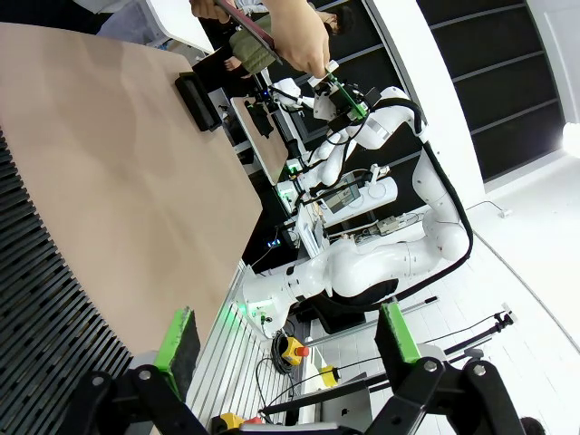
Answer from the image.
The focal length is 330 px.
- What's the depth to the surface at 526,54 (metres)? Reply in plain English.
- The surface at 526,54 lies at roughly 3.982 metres from the camera.
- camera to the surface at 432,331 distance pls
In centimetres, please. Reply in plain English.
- Looking through the camera, the surface at 432,331 is about 304.7 centimetres away.
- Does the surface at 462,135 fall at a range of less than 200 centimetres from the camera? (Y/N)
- N
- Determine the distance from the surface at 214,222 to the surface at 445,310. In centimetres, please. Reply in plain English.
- The distance separating the surface at 214,222 and the surface at 445,310 is roughly 324.1 centimetres.
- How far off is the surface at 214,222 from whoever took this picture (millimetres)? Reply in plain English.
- The surface at 214,222 is at a depth of 729 millimetres.
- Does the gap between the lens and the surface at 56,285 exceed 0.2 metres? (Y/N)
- Y
